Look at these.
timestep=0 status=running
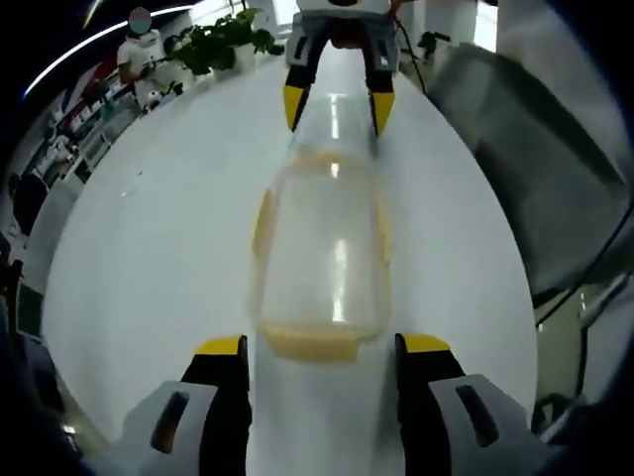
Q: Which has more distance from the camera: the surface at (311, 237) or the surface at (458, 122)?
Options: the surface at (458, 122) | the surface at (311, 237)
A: the surface at (458, 122)
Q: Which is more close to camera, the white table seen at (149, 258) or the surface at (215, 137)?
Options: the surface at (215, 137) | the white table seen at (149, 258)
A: the white table seen at (149, 258)
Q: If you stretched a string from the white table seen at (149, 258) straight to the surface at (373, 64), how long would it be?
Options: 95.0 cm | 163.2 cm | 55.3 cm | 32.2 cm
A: 32.2 cm
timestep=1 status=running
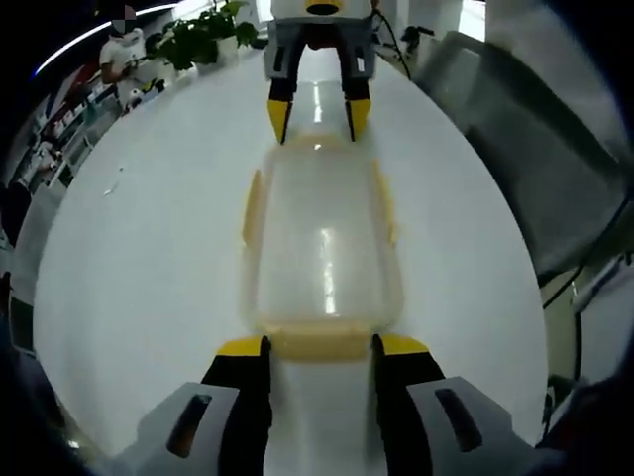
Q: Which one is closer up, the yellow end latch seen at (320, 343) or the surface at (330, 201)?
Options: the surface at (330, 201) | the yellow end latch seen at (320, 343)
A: the yellow end latch seen at (320, 343)
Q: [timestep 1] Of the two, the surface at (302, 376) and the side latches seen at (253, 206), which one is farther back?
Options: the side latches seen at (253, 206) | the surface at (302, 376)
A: the side latches seen at (253, 206)
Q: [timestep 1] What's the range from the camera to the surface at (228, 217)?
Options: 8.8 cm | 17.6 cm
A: 17.6 cm
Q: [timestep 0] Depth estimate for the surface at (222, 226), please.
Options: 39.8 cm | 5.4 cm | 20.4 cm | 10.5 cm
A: 20.4 cm
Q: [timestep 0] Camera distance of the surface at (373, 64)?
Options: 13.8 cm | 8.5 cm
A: 13.8 cm
